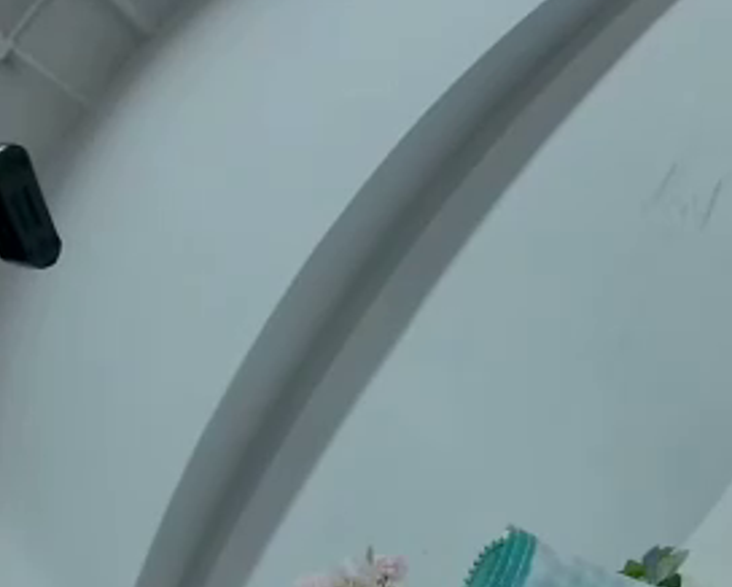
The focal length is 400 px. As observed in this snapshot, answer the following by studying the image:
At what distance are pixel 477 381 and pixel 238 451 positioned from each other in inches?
19.94

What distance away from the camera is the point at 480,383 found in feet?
2.307

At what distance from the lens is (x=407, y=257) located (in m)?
0.878

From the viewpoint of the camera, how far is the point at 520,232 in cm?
80.4

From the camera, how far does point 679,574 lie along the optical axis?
0.198 meters

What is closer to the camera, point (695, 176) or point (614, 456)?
point (614, 456)

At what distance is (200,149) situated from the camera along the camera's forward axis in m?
1.077

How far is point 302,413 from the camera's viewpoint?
82.2cm

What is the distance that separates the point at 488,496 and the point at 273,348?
0.480m

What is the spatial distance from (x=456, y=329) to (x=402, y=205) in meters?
0.293

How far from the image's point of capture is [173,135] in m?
1.175

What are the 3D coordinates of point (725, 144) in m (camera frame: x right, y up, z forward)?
(0.744, 0.410, 0.733)

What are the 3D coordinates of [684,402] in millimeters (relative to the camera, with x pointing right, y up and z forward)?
(542, -149, 547)

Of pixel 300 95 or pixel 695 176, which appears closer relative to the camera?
pixel 695 176

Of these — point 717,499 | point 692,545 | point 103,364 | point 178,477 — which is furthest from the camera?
point 103,364

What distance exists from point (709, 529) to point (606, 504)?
279 millimetres

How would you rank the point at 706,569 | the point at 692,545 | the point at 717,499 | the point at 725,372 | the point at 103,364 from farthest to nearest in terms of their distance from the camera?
the point at 103,364
the point at 725,372
the point at 717,499
the point at 692,545
the point at 706,569

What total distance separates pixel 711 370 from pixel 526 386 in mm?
347

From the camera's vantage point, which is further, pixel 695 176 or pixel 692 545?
pixel 695 176

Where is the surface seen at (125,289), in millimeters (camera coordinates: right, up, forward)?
(-568, 40, 985)

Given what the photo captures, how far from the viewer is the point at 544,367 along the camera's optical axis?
2.199ft

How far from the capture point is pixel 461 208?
881 millimetres

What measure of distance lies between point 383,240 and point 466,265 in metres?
0.181
